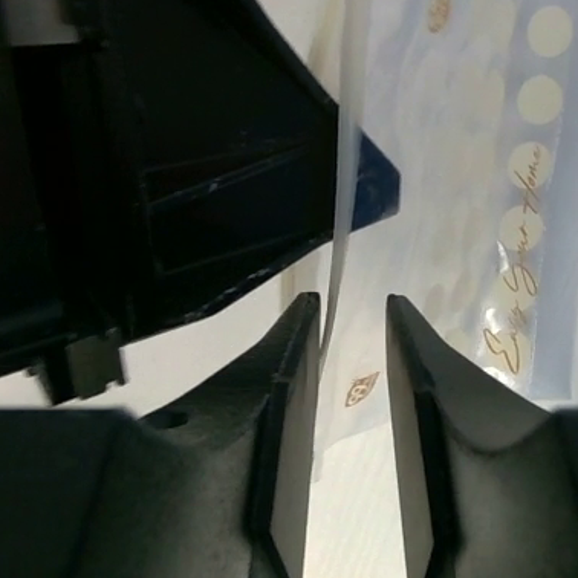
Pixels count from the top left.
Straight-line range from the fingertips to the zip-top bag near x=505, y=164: 128mm.
